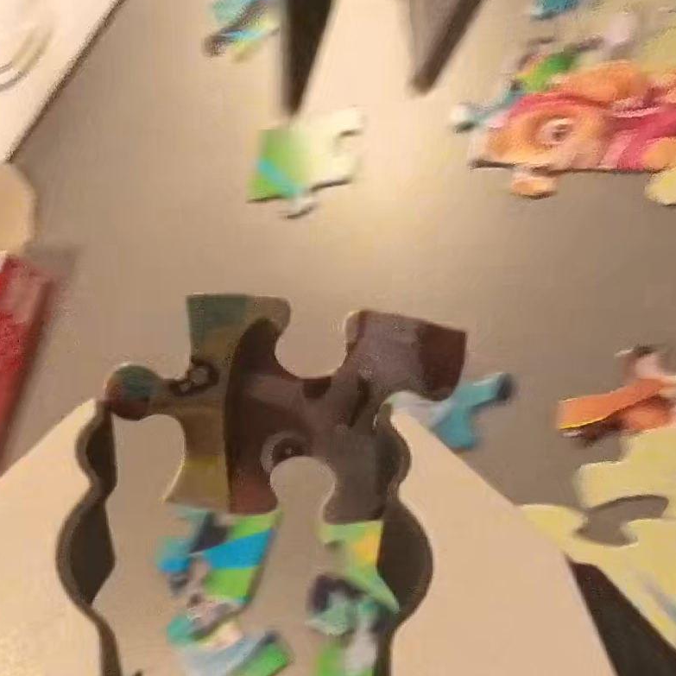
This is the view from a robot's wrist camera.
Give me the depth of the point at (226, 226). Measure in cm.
40.2 cm.

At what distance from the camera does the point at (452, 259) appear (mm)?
331 mm.

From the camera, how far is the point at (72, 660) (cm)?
6.9 cm.

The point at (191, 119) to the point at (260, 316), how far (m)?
0.342 m.

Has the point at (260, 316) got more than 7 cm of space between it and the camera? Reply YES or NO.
YES.

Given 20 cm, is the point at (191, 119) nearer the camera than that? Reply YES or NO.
NO.

